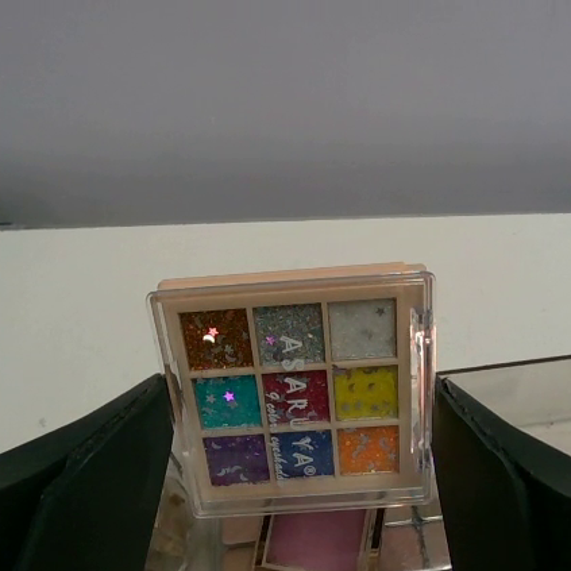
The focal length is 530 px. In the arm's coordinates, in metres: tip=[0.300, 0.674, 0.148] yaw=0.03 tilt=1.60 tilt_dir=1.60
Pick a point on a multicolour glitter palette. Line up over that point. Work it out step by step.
Multicolour glitter palette: pixel (300, 371)
Spot straight below the gripper: (303, 390)
Error right in the picture ≈ 0.000 m
Error up in the picture ≈ -0.005 m, ignoring height (the point only appears above the landing spot because of the viewpoint)
Picture right, in the arm's axes = (cos(yaw), sin(yaw)) = (cos(0.03), sin(0.03)) = (1.000, 0.030)
Picture up, in the arm's axes = (-sin(yaw), cos(yaw)) = (-0.030, 1.000)
Move = error right × picture right + error up × picture up = 0.000 × (1.000, 0.030) + (-0.005) × (-0.030, 1.000) = (0.000, -0.005) m
New position = tip + move = (0.300, 0.674) + (0.000, -0.005) = (0.300, 0.669) m
Length of the move = √(0.000² + (-0.005)²) = 0.005 m
Lined up before moving (within 0.02 m)? 0.005 < 0.02, so yes
